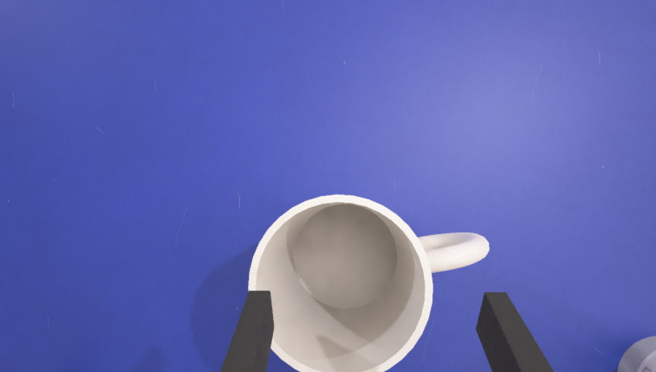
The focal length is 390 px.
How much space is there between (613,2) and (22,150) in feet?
1.38

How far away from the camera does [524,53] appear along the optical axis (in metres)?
0.26

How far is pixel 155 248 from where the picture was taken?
269mm

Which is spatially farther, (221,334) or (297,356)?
(221,334)

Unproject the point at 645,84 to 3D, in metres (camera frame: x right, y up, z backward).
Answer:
(0.207, 0.066, -0.253)

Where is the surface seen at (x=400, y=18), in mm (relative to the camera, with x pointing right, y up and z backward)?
(50, 114, -266)

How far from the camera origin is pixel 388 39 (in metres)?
0.27

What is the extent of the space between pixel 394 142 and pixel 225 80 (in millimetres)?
126

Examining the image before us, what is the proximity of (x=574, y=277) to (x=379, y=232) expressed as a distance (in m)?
0.13

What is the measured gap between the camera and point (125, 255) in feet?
0.89

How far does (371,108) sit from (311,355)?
162mm

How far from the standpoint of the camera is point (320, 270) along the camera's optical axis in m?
0.26

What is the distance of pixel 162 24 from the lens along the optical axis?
27.7 cm

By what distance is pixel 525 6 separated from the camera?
261mm

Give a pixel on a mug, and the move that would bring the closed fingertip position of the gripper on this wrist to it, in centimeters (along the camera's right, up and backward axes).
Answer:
[351,283], offset (0.3, -3.0, -15.0)

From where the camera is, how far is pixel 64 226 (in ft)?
0.90

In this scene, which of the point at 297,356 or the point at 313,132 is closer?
the point at 297,356

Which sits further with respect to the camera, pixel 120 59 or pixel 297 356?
pixel 120 59
